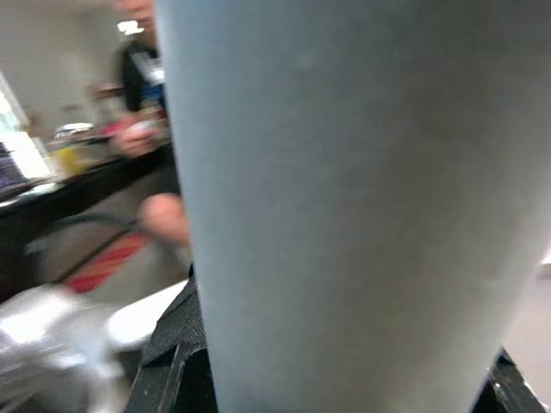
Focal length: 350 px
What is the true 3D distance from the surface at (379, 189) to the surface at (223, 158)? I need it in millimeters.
Around 21 mm.

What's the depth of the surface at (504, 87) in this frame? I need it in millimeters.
Around 38 mm.

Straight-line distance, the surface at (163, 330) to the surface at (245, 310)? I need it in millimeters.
Around 24 mm.

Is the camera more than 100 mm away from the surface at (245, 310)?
No.

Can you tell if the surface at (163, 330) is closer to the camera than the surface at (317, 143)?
No.

